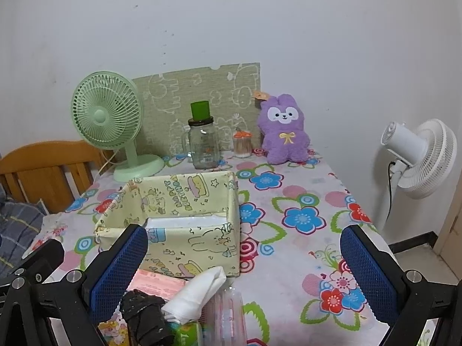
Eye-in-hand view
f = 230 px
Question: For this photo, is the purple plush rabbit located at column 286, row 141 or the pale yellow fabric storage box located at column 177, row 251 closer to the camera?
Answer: The pale yellow fabric storage box.

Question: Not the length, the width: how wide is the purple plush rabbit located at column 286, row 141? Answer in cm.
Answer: About 12.1 cm.

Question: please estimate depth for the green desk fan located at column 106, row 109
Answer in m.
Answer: About 0.491 m.

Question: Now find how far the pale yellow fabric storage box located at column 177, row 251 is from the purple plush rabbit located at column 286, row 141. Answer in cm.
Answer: About 44.1 cm.

